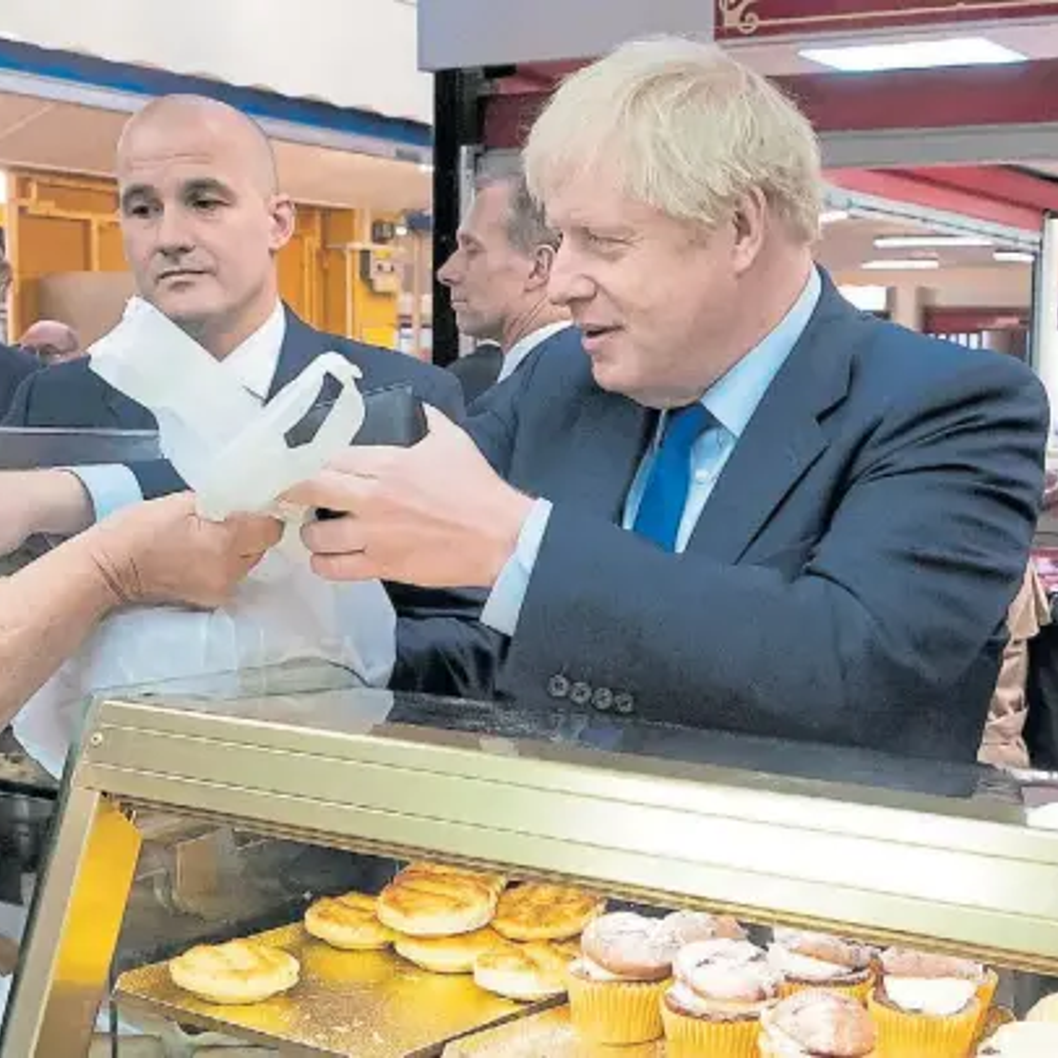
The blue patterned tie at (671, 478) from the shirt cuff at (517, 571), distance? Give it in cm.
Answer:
Roughly 31.0 cm.
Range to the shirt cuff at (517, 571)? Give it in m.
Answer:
I'd say 2.001 m.
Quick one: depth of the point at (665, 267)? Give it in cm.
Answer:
Depth: 213.9 cm.
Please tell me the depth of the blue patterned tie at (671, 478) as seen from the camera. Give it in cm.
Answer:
That's 225.4 cm.
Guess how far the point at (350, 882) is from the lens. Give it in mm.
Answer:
Somewhere near 2264 mm.
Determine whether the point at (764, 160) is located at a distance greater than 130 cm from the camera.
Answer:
yes
